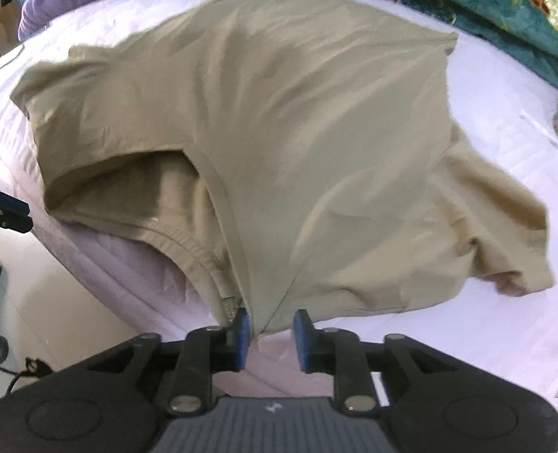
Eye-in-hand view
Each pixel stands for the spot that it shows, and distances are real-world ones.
Length of the straight line joining the point at column 345, row 263 and the point at column 459, row 208? Say it as you would aloud.
Twelve centimetres.

From the camera, how far is the point at column 342, row 176? Say it as you would aloud.
Twenty-three centimetres.

What's the z-distance of the point at column 345, row 263 from the camera? Say it as you would aloud.
Twenty centimetres.

Is the point at column 293, row 244 set back farther from the camera than the point at column 212, row 80? Reply YES or NO.
NO.

Is the point at column 459, row 208 nearer to the camera than the point at column 188, row 390, or the other way round?
The point at column 188, row 390.

Please estimate how far the point at column 342, row 176 lies from the point at column 212, row 80. Say it as you would aloud.
Eighteen centimetres.

